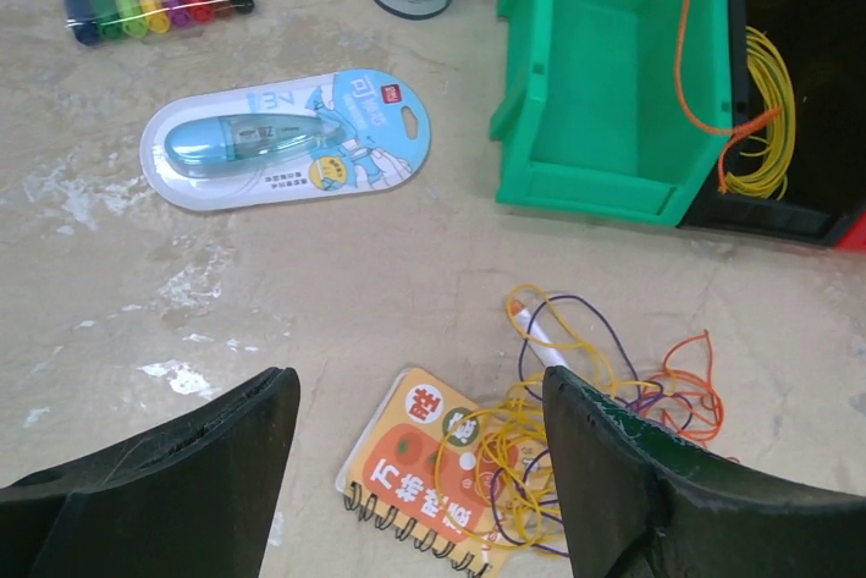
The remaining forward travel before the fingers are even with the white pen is 0.113 meters.
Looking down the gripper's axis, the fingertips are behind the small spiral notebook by 0.037 meters.
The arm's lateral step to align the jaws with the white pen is 0.067 meters right.
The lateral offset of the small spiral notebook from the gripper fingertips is 0.025 meters left.
